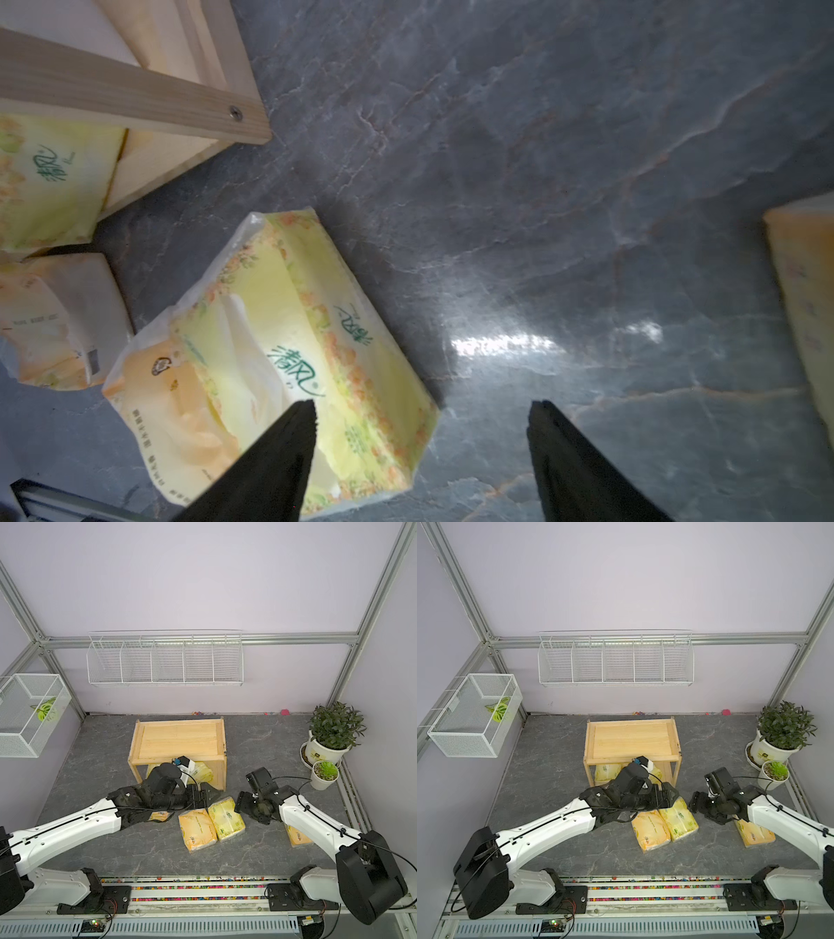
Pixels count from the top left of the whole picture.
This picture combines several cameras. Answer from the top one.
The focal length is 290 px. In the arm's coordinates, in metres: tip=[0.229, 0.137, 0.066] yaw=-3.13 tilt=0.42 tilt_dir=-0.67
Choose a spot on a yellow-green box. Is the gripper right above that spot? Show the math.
Yellow-green box: at (293, 351)
Going straight down, the gripper lands at: (457, 339)
Offset right in the picture ≈ -0.066 m
Offset up in the picture ≈ 0.002 m
Picture right, in the arm's axes = (cos(yaw), sin(yaw)) = (cos(-3.13), sin(-3.13)) = (-1.000, -0.012)
Picture up, in the arm's axes = (-sin(yaw), cos(yaw)) = (0.012, -1.000)
Move = offset right * picture right + offset up * picture up = -0.066 * (-1.000, -0.012) + 0.002 * (0.012, -1.000) = (0.066, -0.001) m
Target = tip + move = (0.229, 0.137) + (0.066, -0.001) = (0.295, 0.136) m
Distance to move = sqrt(0.066^2 + (-0.001)^2) = 0.066 m
Lined up (within 0.02 m)? 0.066 >= 0.02, so no
